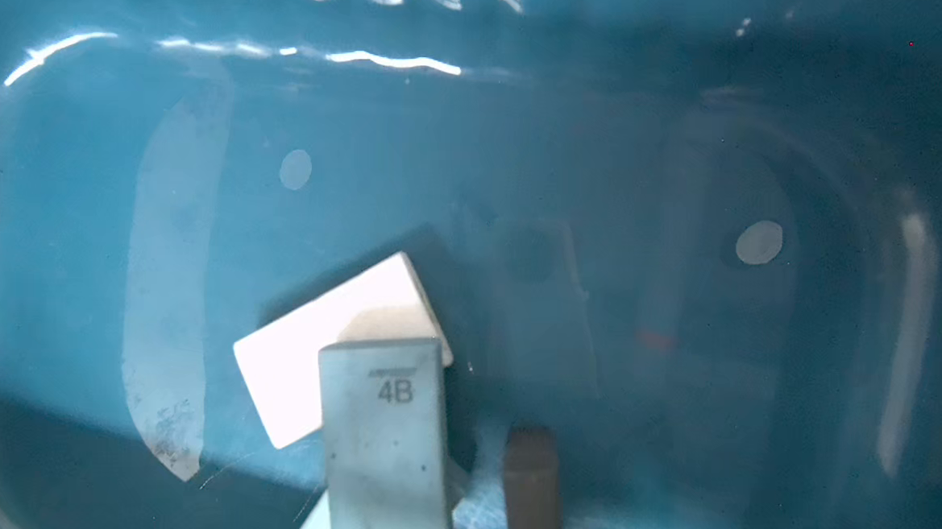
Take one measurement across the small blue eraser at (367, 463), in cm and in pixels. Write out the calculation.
True size ≈ 2.5 cm
Edge pixels: (326, 466), (445, 458)
Size in pixels = sqrt((445 - 326)^2 + (466 - 458)^2) = 119 px
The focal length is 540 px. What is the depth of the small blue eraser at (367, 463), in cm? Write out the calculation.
Depth = focal length * true size / size in pixels = 540 * 2.5 / 119 = 11.3 cm
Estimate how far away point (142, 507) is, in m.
0.146
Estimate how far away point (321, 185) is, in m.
0.130
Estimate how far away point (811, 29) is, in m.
0.089
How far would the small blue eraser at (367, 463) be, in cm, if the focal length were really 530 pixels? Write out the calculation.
Depth = focal length * true size / size in pixels = 530 * 2.5 / 119 = 11.1 cm
